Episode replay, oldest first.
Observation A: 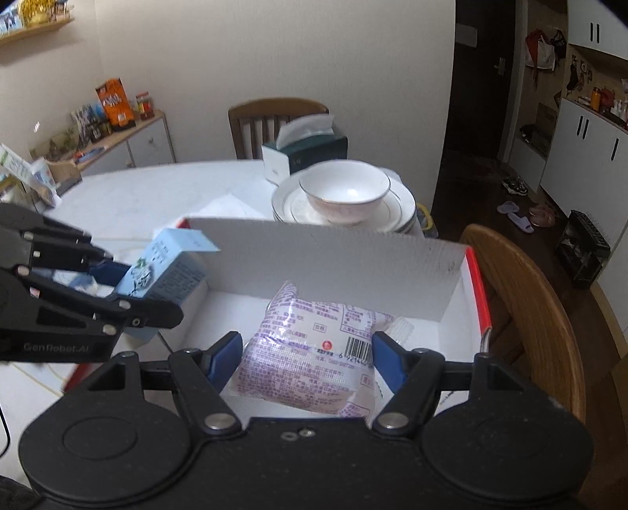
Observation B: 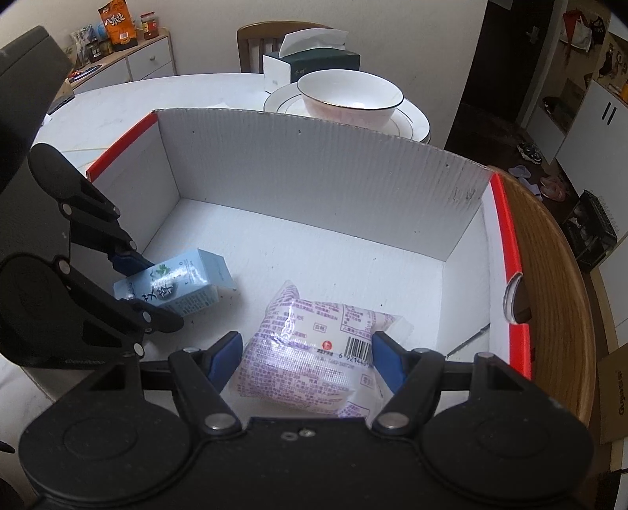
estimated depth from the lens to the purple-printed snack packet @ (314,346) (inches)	5.1
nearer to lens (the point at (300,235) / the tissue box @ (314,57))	point at (300,235)
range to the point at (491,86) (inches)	79.8
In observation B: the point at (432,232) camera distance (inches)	9.1
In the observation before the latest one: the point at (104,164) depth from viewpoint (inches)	33.6
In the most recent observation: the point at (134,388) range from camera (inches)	2.5
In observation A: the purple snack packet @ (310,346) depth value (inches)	5.1
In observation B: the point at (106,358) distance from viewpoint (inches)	3.9
